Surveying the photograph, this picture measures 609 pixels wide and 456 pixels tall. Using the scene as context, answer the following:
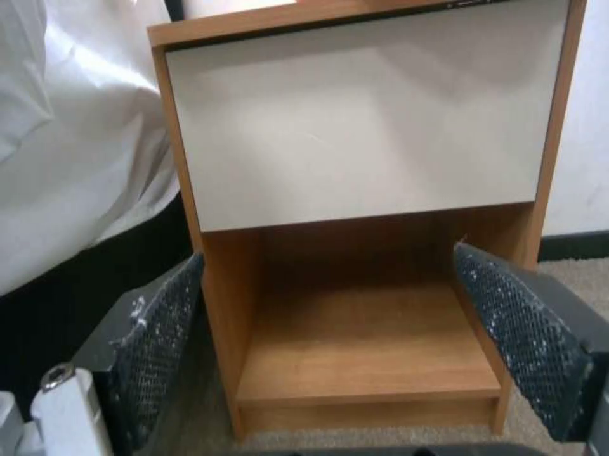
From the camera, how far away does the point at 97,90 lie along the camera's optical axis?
30.3cm

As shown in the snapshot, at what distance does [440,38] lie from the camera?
0.286 metres

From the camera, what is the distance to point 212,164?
0.346m

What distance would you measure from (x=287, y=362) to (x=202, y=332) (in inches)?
9.00

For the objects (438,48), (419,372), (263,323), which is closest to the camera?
(438,48)

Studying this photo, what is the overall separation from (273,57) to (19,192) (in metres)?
0.221

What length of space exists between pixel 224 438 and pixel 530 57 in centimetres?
53.5

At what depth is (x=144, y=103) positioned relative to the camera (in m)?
0.364

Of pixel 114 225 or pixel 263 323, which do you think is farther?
pixel 263 323

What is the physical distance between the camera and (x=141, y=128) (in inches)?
14.49

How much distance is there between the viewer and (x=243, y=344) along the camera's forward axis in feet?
1.673

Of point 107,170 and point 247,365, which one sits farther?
point 247,365

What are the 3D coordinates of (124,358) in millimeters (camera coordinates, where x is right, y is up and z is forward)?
(-44, -23, 75)

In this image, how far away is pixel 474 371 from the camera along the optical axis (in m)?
0.458

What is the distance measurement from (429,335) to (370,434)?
15.5 cm

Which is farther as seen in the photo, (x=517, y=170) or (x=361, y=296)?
(x=361, y=296)

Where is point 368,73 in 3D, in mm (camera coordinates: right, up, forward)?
(62, 115, 300)

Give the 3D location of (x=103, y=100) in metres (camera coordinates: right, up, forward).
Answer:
(-0.202, 0.099, 0.309)

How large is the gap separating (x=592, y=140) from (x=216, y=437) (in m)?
0.854

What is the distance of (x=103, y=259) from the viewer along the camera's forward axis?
1.118ft

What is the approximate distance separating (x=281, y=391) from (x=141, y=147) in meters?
0.319

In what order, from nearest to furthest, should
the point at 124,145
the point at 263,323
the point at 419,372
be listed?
the point at 124,145 → the point at 419,372 → the point at 263,323

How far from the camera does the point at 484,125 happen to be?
30.9 centimetres
